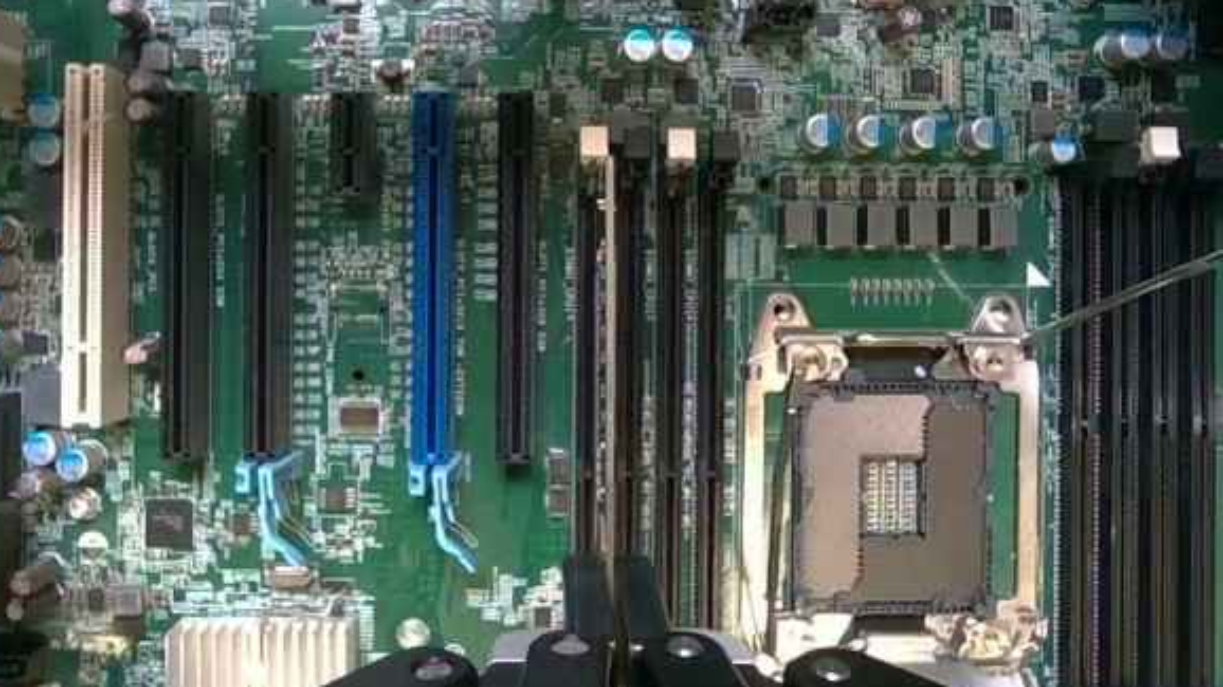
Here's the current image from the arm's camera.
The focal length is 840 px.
Q: From the camera's view, is it untrue that the ram is not to the right of the bare CPU socket?
A: no
Q: Would shifting the ram a little to the right in the picture bring it closer to the bare CPU socket there?
A: yes
